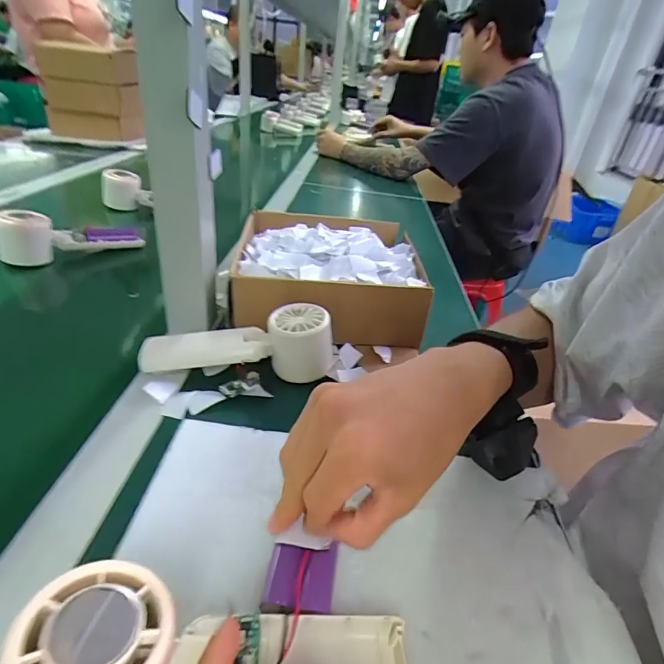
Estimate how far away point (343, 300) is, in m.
0.467
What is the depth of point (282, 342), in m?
0.361
